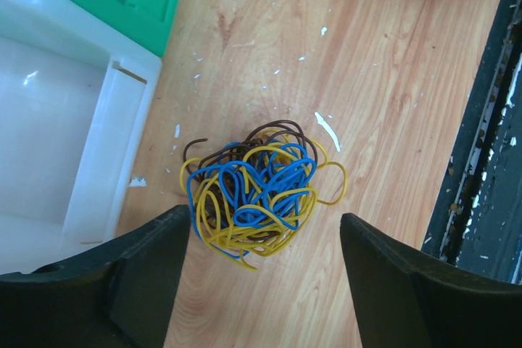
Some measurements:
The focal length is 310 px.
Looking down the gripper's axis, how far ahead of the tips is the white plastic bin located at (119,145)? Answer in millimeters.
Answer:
35 millimeters ahead.
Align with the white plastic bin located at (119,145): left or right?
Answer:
I'm going with left.
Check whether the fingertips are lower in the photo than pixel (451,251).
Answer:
No.
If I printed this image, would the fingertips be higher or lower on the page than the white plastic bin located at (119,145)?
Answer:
The fingertips are lower in the image.
